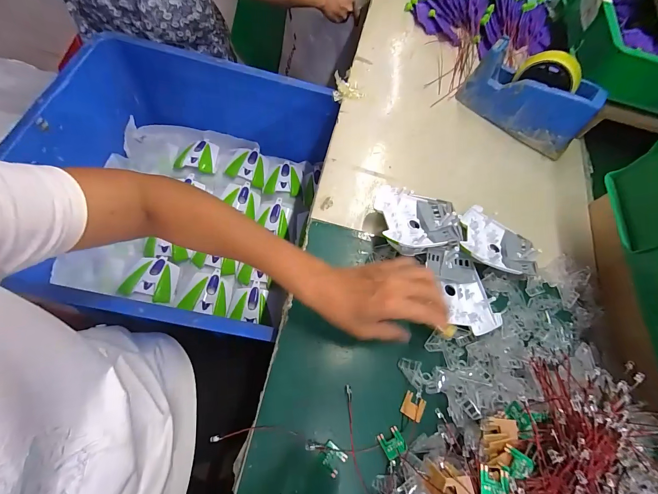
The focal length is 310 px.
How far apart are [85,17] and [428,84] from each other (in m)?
0.661

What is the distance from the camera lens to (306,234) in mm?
431

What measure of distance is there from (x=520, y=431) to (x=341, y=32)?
0.989 m

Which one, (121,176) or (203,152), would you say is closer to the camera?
(121,176)

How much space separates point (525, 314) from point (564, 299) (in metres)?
0.075

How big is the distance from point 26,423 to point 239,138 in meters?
0.655

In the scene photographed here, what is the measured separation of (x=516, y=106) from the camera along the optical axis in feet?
1.675

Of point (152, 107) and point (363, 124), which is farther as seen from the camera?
point (152, 107)

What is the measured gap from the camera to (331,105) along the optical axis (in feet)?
2.041

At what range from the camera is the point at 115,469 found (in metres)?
0.326

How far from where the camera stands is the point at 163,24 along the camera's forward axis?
57.7 centimetres

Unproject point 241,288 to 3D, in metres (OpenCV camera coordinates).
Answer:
(-0.175, 0.084, 0.622)

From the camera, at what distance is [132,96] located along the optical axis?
0.663 m

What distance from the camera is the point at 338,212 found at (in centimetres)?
45.0

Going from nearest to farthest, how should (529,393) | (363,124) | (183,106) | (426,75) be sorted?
(529,393) → (363,124) → (426,75) → (183,106)

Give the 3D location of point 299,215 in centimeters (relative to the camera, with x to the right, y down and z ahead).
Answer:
(-6.8, -7.2, 71.9)

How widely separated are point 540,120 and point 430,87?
193mm

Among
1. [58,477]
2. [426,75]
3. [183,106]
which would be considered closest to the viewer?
[58,477]

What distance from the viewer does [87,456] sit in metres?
0.314

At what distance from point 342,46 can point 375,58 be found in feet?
1.288

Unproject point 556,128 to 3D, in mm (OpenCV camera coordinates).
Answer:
(370, -193, 504)

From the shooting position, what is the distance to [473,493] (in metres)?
0.283

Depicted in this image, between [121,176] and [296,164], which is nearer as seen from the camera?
[121,176]
